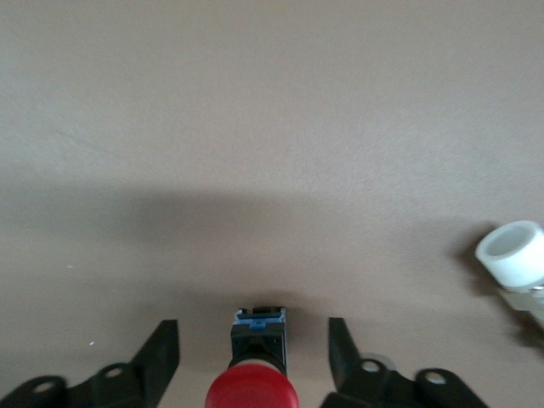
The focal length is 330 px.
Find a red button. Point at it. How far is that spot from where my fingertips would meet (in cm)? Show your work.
Where the fingertips would meet: pixel (253, 332), depth ≈ 16.4 cm
Red button: pixel (252, 393), depth ≈ 12.9 cm
Ahead = object depth − fingertip depth = 12.9 − 16.4 = -3.5 cm
Right of the fingertips ≈ 0.2 cm
Down from the fingertips ≈ 1.1 cm
Total distance = √(ahead² + right² + down²) = √((-3.5)² + 0.2² + 1.1²) = 3.7 cm
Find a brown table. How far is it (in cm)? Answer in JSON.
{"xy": [272, 127], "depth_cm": 19.9}
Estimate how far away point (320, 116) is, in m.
0.198
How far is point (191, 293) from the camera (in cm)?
20.7
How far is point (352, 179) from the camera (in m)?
0.200
